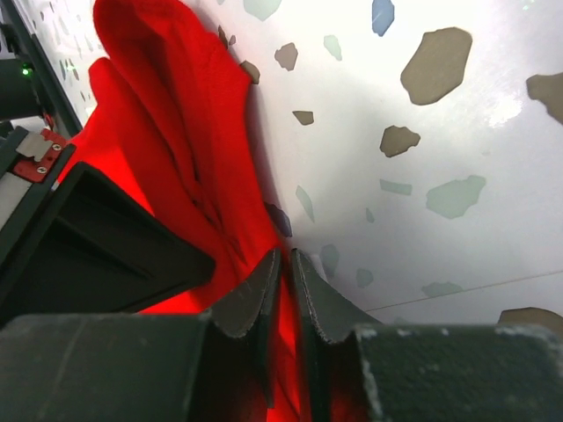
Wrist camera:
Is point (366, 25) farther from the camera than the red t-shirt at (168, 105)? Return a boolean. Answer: false
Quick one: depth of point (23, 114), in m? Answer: 0.382 metres
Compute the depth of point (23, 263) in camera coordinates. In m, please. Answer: 0.104 metres
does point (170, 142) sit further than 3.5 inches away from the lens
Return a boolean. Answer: true
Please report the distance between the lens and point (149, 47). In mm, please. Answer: 160 millimetres
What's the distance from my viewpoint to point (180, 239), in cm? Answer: 16.6 centimetres
